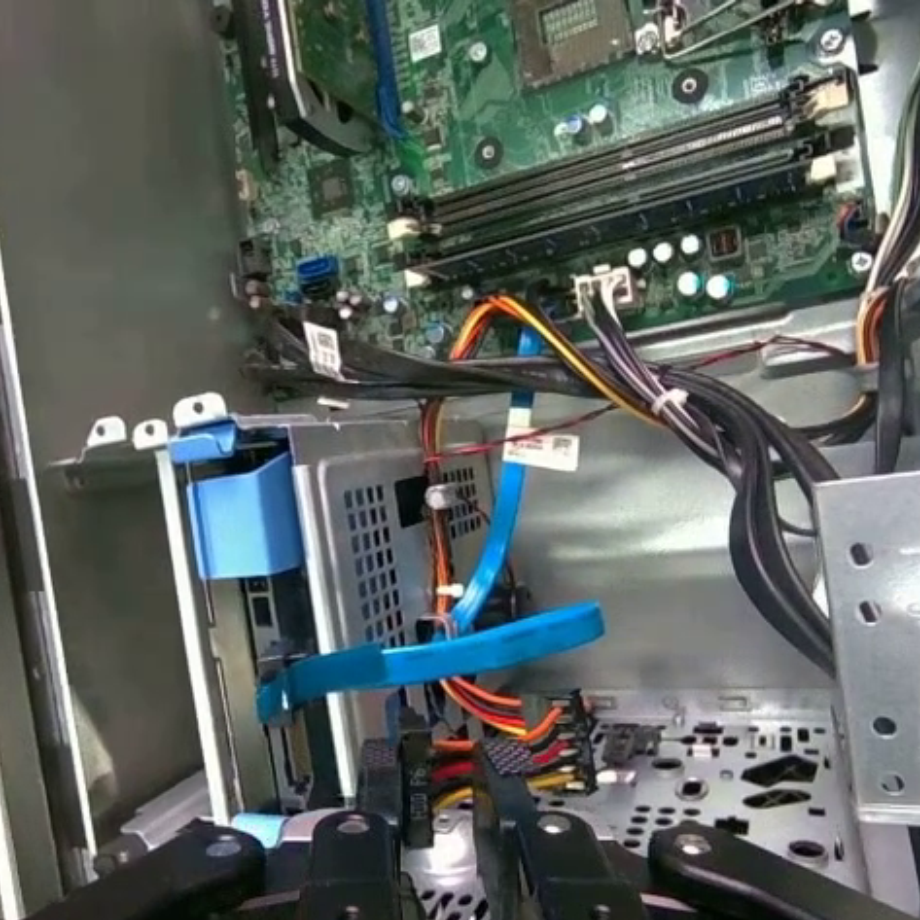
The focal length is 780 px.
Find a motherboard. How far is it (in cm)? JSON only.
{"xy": [442, 154], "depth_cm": 31.3}
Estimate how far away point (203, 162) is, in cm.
33.7
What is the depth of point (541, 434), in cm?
25.9
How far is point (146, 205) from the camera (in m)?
0.298
